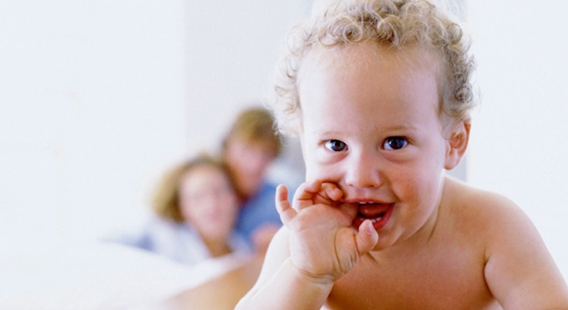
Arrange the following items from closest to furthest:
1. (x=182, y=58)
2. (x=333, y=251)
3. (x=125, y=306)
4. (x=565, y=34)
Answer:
(x=333, y=251) → (x=565, y=34) → (x=125, y=306) → (x=182, y=58)

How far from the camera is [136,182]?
3.63 m

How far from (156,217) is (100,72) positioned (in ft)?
2.82

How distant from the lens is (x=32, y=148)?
10.8ft

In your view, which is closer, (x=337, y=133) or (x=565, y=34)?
(x=337, y=133)

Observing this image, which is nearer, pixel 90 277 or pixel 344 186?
pixel 344 186

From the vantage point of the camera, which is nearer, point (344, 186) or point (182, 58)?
point (344, 186)

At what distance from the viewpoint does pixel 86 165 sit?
3.55m

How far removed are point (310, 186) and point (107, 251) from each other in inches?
58.0

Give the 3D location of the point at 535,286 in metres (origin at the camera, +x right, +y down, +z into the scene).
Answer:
(0.26, 0.13, 0.75)

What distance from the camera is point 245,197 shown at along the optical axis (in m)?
3.15

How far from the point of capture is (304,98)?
75 cm

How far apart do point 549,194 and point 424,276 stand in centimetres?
85

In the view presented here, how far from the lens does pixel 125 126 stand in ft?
11.9

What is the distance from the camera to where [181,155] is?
12.0 ft

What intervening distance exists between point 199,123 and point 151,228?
68 cm

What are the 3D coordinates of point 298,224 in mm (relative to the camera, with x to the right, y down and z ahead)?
(14, 66, 714)

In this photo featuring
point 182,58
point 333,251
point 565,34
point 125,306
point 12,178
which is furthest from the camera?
point 182,58

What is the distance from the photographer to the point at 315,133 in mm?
720

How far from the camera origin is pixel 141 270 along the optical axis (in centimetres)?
194

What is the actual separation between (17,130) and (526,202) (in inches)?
88.3

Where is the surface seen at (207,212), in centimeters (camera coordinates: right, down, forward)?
(-31, 23, 305)

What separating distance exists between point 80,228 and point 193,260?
2.19ft
